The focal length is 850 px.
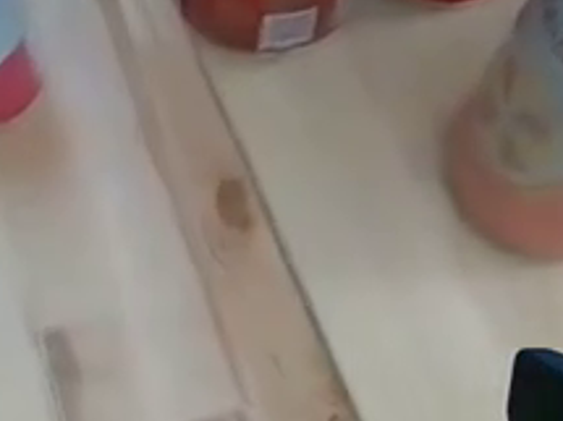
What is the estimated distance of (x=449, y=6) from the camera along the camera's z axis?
0.311m

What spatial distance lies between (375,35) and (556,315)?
111 mm

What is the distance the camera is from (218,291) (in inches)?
16.55

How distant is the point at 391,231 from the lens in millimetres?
281

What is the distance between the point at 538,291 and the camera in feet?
0.908

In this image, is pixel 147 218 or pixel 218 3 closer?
pixel 218 3

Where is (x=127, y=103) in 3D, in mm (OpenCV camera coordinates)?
(-84, -58, 456)

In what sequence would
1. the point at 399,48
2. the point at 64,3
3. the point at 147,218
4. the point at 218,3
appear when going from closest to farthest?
the point at 218,3
the point at 399,48
the point at 147,218
the point at 64,3

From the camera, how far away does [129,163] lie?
1.452 ft

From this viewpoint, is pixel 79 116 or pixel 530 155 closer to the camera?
pixel 530 155

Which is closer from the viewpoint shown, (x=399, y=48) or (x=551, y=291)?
(x=551, y=291)

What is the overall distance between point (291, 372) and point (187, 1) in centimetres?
19.4

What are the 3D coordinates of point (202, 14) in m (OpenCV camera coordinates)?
(-0.027, -0.066, 0.286)

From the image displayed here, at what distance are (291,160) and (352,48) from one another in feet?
0.155

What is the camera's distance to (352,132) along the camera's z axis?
0.292m

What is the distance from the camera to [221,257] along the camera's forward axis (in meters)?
0.427

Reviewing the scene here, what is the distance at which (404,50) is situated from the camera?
0.304 m

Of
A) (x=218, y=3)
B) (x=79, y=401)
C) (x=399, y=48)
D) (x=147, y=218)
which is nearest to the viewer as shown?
(x=218, y=3)

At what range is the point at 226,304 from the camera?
41.8 centimetres

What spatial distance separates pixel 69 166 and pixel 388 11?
203 millimetres

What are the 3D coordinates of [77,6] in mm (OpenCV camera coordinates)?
(-117, -116, 477)

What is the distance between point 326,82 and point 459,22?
0.052 meters

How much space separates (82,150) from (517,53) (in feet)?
0.891
